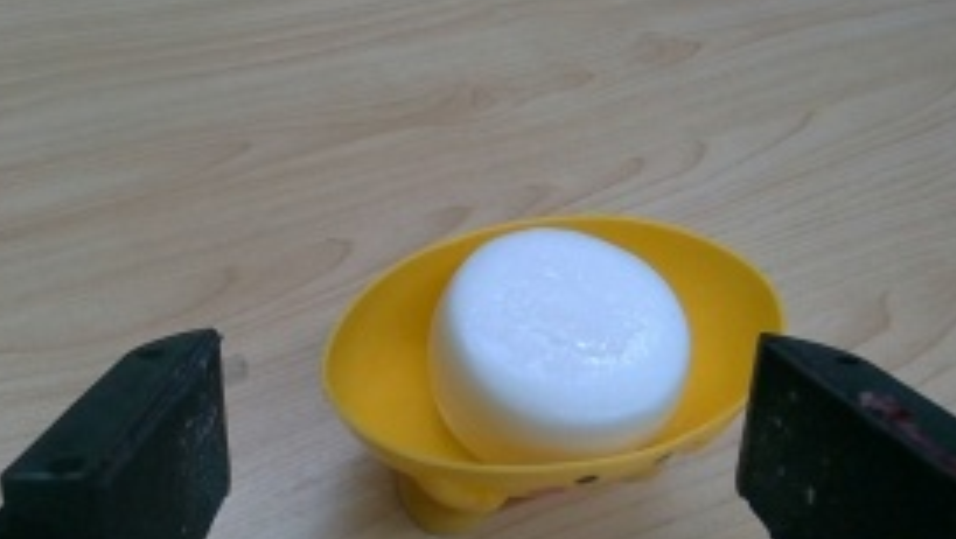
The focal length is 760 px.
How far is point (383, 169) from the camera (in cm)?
30.4
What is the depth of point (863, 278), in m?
0.29
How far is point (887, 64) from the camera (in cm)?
38.1
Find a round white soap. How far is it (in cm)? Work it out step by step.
Position in the image: (562, 327)
Endpoints: (432, 344), (688, 344)
Size in the image = 688 - 432 = 256 px
Physical size ≈ 6.3 cm
Distance from the camera = focal length · physical size / size in the image = 760 · 6.3 / 256 = 18.7 cm
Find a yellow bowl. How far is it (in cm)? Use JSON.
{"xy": [456, 488], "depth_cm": 18.3}
